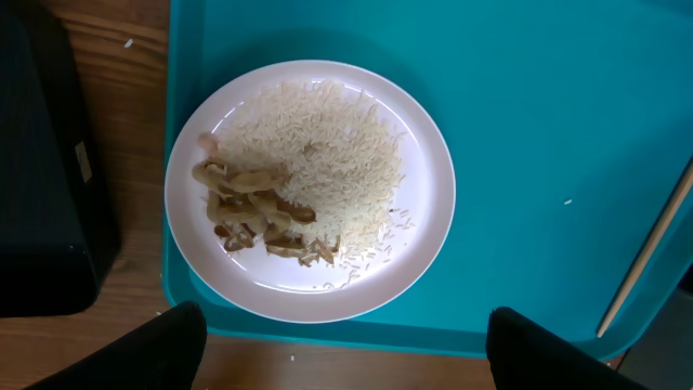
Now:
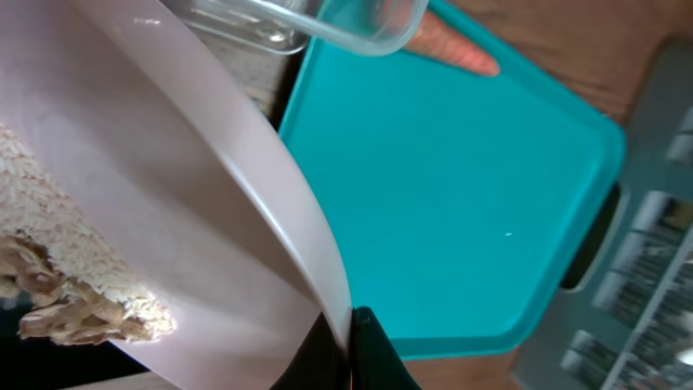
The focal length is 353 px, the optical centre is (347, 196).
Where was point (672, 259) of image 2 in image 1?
out of view
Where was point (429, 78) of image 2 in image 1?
out of view
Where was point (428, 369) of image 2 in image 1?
[456, 371]
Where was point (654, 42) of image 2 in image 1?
out of view
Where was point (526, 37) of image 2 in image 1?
out of view
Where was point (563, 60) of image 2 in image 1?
out of view
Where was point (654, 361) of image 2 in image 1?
out of view
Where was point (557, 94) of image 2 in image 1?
out of view
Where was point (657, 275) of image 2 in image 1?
out of view
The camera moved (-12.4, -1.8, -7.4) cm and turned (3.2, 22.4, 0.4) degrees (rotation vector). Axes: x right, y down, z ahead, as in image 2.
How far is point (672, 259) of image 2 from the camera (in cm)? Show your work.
In image 1: out of view, so can't triangulate
Depth by eye: about 37.3 cm
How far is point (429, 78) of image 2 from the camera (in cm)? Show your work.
In image 1: out of view, so can't triangulate
Depth by eye: about 26.7 cm
